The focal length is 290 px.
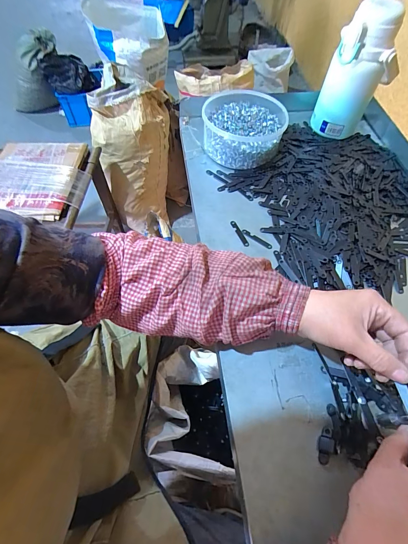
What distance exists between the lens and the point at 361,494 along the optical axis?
0.729 feet

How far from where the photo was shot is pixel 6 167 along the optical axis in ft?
3.154

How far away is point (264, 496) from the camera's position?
27.4cm

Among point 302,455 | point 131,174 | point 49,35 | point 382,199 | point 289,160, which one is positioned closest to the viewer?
point 302,455

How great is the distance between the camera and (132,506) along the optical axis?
450mm

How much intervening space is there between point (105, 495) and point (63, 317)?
0.272m

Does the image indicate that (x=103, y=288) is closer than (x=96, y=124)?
Yes

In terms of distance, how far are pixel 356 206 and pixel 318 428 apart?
0.331 meters

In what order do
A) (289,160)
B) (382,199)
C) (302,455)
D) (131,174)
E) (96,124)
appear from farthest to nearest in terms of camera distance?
1. (131,174)
2. (96,124)
3. (289,160)
4. (382,199)
5. (302,455)

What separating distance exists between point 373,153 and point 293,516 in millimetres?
590

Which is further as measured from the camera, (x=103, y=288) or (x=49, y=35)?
(x=49, y=35)

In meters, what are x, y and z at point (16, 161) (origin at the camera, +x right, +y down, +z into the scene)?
(-0.632, -0.372, 0.966)

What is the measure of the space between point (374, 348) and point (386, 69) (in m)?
0.484

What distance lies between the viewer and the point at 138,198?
50.93 inches

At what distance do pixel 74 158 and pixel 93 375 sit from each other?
800 millimetres

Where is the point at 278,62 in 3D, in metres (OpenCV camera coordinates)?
(0.521, -1.473, 2.017)

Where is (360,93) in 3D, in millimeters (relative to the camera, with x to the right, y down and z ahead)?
(292, -331, 533)

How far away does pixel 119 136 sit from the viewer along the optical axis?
1096mm

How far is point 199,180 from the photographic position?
0.508 metres

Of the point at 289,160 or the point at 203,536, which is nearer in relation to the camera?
the point at 203,536

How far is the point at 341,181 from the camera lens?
1.589ft

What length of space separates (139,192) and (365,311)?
1.161m

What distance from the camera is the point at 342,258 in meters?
0.398
